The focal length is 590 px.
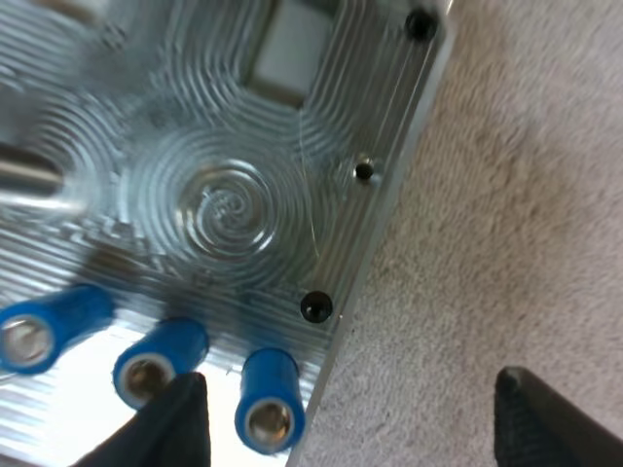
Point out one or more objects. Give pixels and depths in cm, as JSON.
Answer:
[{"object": "cylinders", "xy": [269, 403], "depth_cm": 15.5}]

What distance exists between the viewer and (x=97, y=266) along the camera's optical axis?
18.5 cm

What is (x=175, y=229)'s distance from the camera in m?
0.186

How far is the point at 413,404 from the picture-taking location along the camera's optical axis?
0.823 ft

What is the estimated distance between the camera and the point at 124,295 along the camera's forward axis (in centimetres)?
18.6

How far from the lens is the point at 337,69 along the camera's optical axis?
0.604 ft

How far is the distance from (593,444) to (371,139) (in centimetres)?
12.5

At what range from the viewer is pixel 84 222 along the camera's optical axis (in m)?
0.183

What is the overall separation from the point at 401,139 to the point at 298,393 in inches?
3.31

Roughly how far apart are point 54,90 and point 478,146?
15.9 cm

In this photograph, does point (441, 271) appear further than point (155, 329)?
Yes

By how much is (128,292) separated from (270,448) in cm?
6.9

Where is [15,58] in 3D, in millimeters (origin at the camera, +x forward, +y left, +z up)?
(177, 90, 55)

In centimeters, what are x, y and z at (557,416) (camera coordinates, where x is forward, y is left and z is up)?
(8.9, -3.5, -2.6)

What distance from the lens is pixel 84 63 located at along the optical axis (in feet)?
0.584

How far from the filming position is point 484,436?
254mm

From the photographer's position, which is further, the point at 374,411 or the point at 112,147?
the point at 374,411
